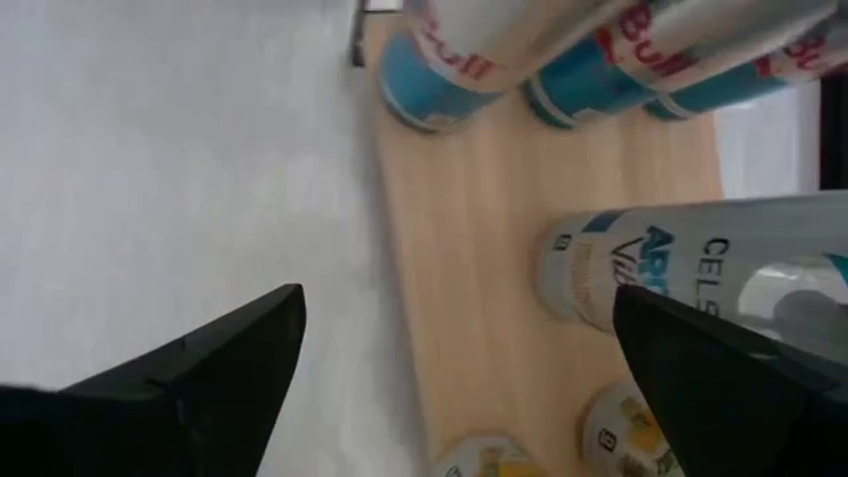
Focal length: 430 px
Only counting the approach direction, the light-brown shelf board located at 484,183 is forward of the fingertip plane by 11.2 centimeters.
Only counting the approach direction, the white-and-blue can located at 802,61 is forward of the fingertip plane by 8.1 centimeters.
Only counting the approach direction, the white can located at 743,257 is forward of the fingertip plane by 1.6 centimeters.
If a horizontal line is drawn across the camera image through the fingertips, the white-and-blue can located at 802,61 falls above it.
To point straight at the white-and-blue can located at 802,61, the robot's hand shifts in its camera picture up.
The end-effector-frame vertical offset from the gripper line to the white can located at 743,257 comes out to 0.8 centimeters up.
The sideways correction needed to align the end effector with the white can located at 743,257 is 8.1 centimeters to the right.
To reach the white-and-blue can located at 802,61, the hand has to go right.
